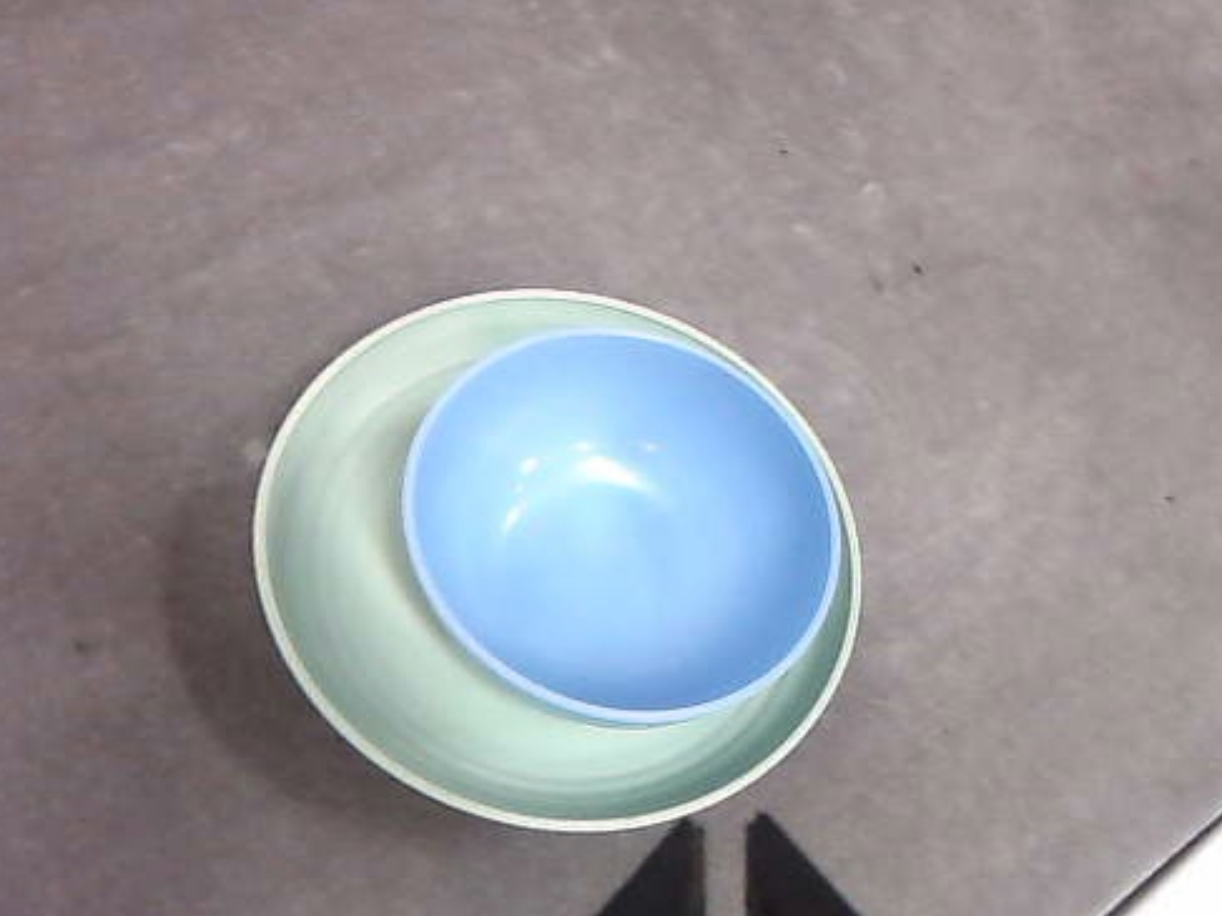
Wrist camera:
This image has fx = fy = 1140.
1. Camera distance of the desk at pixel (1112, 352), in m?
0.518 m.
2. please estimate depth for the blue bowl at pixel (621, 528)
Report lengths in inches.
15.5 in.
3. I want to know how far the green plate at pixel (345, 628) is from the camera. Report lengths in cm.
33.2 cm.
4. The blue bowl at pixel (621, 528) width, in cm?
13.5 cm.
